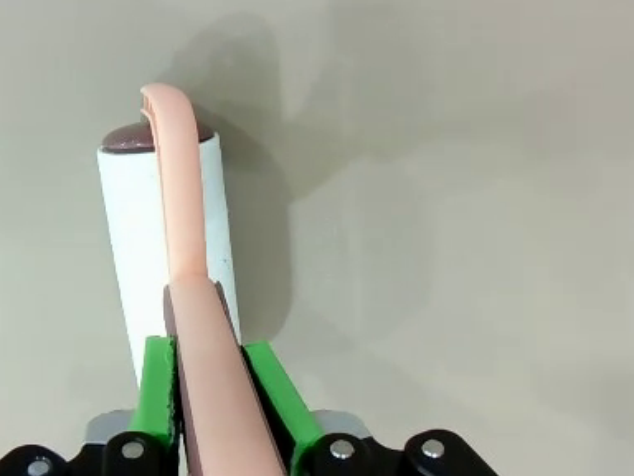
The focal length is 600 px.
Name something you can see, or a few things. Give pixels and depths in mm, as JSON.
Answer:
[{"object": "table", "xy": [497, 53], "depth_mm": 196}, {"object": "roller", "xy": [169, 238], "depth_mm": 169}]

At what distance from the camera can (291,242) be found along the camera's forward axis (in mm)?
238

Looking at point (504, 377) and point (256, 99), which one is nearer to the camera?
point (256, 99)

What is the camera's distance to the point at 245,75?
215 millimetres

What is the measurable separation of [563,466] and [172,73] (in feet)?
0.820

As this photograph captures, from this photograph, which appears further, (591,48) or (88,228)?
(88,228)

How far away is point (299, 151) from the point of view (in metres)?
0.223

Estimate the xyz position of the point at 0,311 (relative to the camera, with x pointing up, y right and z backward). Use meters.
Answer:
(-0.041, -0.167, -0.286)

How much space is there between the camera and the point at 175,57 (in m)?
0.216

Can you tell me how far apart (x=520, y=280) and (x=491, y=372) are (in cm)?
4.5

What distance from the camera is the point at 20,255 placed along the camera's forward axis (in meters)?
0.268

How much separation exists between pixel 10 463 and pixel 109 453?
18 millimetres

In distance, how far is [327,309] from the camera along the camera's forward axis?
24.8 centimetres

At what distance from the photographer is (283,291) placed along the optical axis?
0.248 metres

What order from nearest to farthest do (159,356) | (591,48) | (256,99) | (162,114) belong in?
(159,356)
(162,114)
(591,48)
(256,99)

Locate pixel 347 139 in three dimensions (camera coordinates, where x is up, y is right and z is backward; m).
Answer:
(0.036, 0.012, -0.218)

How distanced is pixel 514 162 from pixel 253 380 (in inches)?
5.16

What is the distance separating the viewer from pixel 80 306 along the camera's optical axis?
273 millimetres
